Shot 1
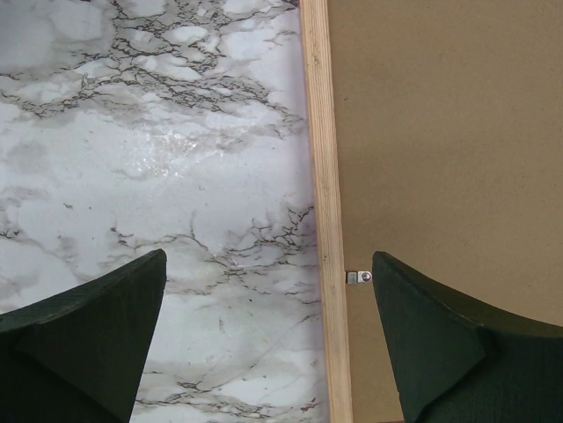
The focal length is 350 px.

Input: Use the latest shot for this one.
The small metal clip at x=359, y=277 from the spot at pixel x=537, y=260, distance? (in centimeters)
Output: 12 cm.
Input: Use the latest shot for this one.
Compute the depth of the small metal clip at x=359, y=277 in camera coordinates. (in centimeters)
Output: 22 cm.
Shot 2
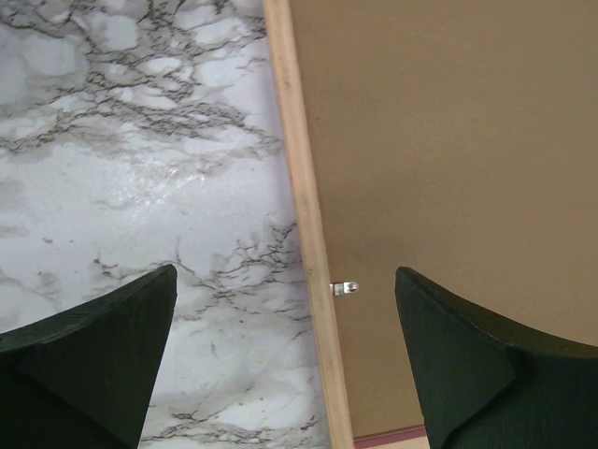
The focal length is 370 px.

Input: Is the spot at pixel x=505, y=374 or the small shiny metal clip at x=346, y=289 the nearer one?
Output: The spot at pixel x=505, y=374.
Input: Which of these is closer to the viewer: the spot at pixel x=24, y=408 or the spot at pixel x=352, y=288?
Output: The spot at pixel x=24, y=408.
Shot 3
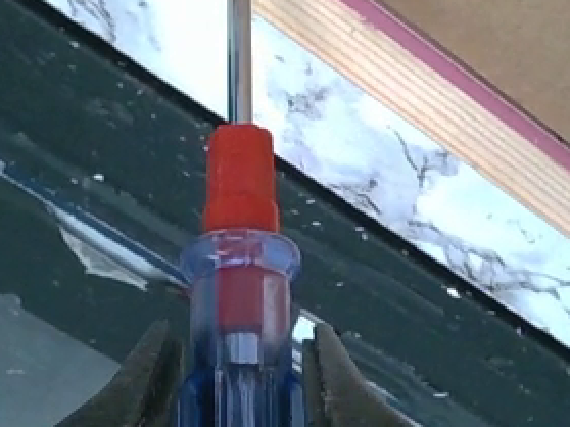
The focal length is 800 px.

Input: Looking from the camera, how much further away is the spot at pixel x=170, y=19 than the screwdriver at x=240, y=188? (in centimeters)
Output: 8 cm.
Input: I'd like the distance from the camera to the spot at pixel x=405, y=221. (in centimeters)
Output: 24 cm.
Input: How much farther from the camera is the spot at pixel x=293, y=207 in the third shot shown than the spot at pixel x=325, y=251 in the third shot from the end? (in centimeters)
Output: 4 cm.
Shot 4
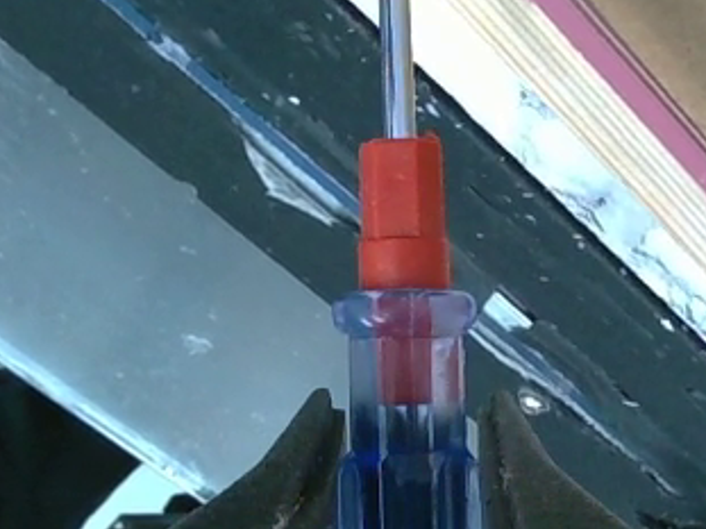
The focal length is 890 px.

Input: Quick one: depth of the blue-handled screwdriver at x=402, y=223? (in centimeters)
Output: 12 cm.
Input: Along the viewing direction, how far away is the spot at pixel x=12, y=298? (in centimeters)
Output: 55 cm.
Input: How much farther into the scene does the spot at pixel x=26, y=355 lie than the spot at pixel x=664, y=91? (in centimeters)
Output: 48 cm.
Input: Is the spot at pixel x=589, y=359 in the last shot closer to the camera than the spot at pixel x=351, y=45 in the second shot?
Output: No.
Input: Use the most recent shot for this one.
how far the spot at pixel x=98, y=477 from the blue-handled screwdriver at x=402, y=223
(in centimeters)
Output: 101 cm.
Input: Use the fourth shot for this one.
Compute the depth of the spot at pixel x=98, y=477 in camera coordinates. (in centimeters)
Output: 105 cm.
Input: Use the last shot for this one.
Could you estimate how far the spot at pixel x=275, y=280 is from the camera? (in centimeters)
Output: 34 cm.
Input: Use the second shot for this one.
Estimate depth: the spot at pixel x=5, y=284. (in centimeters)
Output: 24 cm.
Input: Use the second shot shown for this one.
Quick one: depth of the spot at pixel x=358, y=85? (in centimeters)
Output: 23 cm.
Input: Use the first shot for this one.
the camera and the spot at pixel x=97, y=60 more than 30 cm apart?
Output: No.
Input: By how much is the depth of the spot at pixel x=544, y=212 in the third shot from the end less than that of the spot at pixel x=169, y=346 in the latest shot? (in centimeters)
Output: 22 cm.
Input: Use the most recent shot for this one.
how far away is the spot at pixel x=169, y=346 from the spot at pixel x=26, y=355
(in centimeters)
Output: 21 cm.
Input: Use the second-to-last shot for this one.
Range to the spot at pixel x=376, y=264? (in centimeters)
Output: 26 cm.
